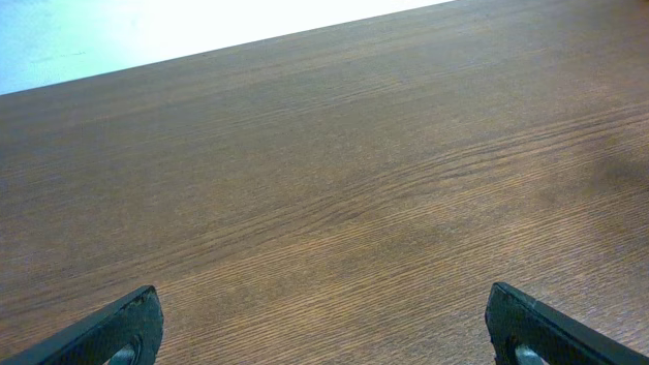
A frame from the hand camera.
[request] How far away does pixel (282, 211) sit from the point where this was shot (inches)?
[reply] roughly 12 inches
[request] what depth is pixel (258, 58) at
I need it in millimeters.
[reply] roughly 528 millimeters
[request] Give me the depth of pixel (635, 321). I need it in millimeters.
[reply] roughly 212 millimeters
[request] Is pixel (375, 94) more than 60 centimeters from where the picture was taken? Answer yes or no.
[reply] no
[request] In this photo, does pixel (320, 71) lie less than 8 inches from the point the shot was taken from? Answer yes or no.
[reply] no
